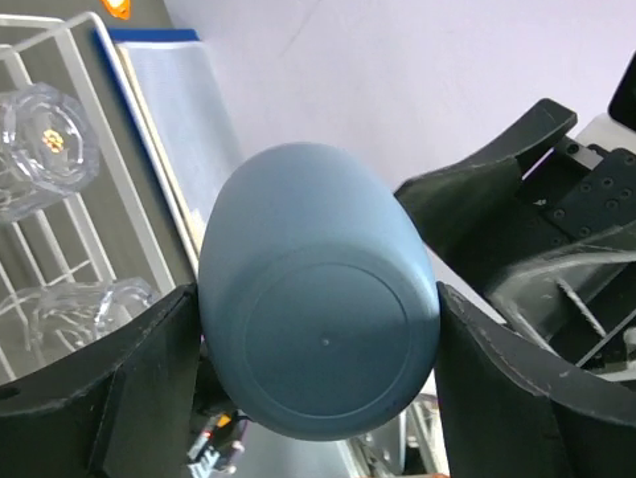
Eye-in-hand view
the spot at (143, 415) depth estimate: 9.7 cm.
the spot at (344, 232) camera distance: 11.3 cm.
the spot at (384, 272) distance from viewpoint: 11.3 cm.
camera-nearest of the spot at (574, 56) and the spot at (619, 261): The spot at (619, 261).
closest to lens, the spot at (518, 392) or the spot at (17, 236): The spot at (518, 392).
